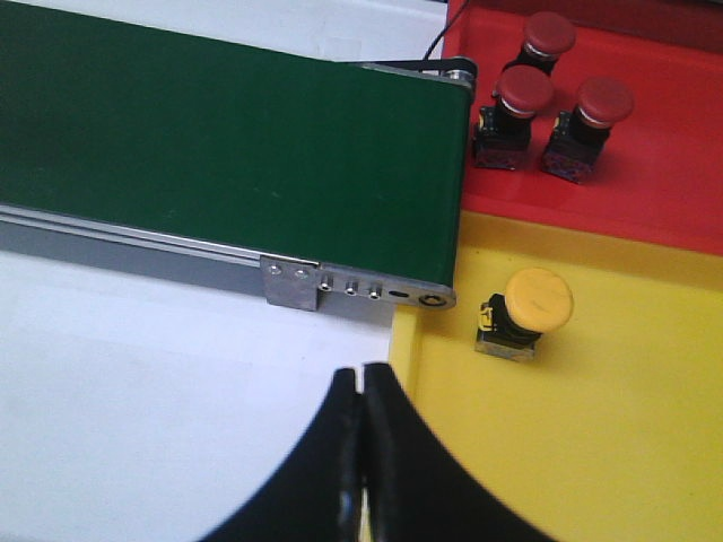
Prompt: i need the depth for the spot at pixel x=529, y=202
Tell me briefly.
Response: The spot at pixel x=529, y=202 appears at a camera distance of 42 centimeters.

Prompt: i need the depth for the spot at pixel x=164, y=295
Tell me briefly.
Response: The spot at pixel x=164, y=295 appears at a camera distance of 37 centimeters.

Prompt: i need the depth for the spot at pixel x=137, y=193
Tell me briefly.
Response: The spot at pixel x=137, y=193 appears at a camera distance of 32 centimeters.

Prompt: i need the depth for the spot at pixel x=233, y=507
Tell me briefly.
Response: The spot at pixel x=233, y=507 appears at a camera distance of 32 centimeters.

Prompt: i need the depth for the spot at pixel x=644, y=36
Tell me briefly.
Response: The spot at pixel x=644, y=36 appears at a camera distance of 51 centimeters.

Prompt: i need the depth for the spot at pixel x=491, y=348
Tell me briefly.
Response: The spot at pixel x=491, y=348 appears at a camera distance of 35 centimeters.

